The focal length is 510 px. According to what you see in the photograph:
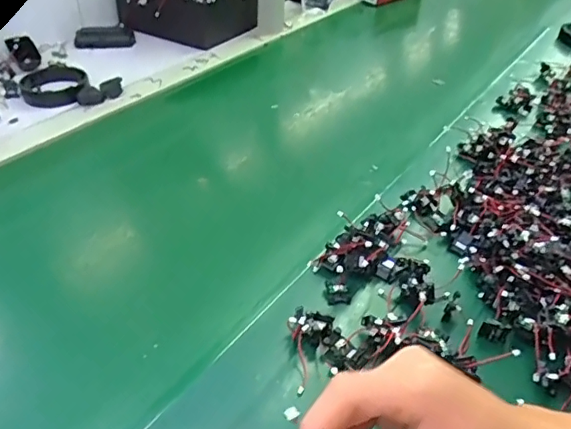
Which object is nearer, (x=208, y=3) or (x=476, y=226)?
(x=476, y=226)

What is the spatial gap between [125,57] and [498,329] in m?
0.79

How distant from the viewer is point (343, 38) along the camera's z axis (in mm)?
1333

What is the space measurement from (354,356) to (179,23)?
0.75 metres

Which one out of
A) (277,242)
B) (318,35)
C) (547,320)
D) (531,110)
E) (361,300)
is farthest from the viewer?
(277,242)

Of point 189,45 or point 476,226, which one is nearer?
point 476,226

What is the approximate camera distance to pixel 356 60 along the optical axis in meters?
1.43

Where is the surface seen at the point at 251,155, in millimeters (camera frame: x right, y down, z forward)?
(-87, -149, 1289)

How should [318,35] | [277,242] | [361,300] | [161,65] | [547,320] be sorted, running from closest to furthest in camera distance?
1. [547,320]
2. [361,300]
3. [161,65]
4. [318,35]
5. [277,242]

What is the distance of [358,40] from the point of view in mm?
1359

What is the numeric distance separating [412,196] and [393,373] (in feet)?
1.18

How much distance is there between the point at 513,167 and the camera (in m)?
0.61

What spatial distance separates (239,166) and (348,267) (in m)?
0.87

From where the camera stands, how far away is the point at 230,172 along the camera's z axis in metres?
1.36

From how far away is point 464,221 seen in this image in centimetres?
54.4

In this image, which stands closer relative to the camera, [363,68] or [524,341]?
[524,341]

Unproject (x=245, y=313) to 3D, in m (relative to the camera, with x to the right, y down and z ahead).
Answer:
(-0.120, 0.295, 1.525)

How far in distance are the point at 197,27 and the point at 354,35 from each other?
0.53 metres

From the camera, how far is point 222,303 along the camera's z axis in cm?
154.4

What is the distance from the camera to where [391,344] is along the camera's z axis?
16.72 inches

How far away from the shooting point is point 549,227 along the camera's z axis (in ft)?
1.64

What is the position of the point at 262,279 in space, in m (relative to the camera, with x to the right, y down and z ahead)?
(-0.066, 0.188, 1.477)

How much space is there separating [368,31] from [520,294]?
1.03 m
